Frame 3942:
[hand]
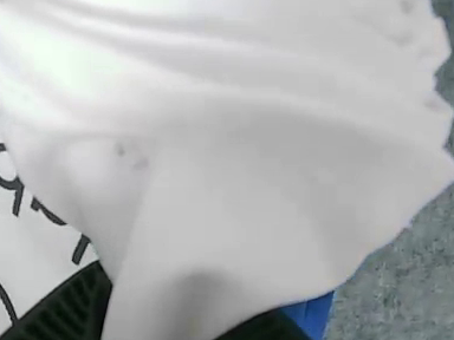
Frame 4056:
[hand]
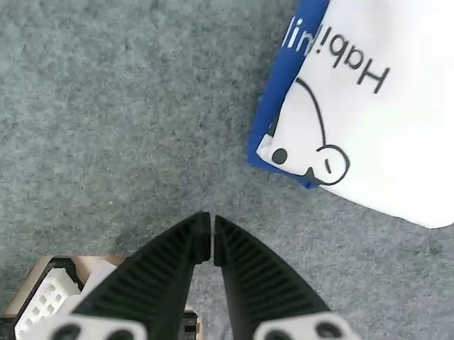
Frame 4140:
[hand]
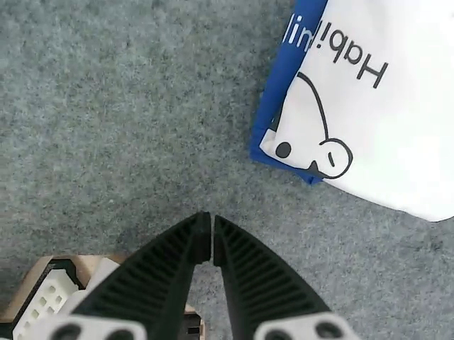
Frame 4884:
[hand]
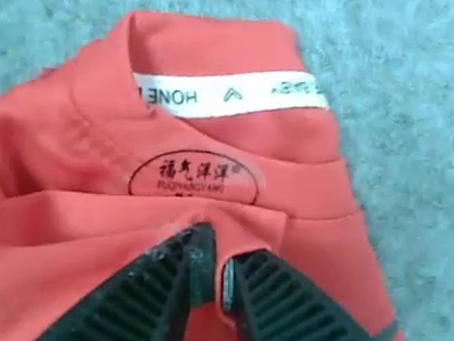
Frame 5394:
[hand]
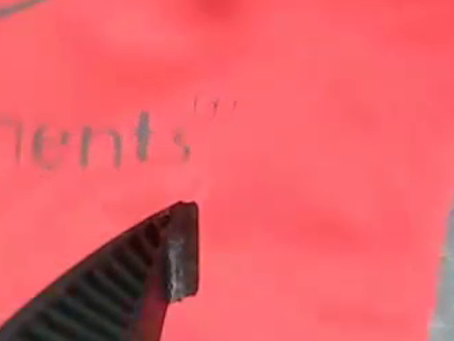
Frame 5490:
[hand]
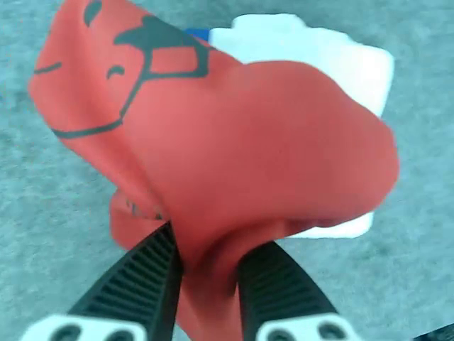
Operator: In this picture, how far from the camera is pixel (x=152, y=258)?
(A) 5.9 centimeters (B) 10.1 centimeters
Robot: B
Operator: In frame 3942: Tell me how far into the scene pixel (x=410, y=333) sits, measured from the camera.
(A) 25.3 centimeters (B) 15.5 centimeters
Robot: A
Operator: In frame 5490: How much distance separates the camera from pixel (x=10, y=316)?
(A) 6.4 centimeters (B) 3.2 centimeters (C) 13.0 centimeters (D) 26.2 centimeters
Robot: D
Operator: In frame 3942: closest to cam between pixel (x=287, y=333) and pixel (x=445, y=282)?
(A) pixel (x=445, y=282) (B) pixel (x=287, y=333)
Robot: B
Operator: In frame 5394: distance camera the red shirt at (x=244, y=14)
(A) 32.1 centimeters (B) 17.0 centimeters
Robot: B
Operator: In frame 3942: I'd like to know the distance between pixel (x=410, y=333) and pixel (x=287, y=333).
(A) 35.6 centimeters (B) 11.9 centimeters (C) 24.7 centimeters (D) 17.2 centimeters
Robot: D
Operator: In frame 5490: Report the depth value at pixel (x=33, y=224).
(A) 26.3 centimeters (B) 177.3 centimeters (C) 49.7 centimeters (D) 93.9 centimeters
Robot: A
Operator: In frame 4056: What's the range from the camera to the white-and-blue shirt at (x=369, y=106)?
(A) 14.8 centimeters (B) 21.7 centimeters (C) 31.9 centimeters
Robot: B
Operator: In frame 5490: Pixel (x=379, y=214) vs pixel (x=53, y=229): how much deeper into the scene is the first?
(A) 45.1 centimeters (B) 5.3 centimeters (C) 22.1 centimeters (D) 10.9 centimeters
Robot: B
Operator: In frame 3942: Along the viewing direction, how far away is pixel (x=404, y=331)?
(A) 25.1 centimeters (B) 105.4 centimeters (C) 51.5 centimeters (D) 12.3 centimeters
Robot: A
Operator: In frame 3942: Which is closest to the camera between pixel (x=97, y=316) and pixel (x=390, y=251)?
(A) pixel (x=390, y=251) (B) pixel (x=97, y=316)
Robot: B
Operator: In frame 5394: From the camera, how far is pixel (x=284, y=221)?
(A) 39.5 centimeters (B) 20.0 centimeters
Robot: B
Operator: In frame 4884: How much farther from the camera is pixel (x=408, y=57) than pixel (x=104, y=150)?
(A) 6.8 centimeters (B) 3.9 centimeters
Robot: B
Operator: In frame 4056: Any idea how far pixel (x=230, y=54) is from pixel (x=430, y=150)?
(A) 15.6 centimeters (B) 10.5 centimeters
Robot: A
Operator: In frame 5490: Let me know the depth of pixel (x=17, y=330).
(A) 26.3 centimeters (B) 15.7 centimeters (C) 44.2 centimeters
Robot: A
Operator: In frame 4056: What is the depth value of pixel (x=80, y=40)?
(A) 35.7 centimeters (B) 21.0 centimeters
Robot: B
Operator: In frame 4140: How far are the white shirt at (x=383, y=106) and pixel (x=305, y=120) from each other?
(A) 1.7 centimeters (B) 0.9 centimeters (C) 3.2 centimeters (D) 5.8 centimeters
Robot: D
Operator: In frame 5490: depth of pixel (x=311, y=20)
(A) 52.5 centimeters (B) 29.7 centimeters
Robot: B
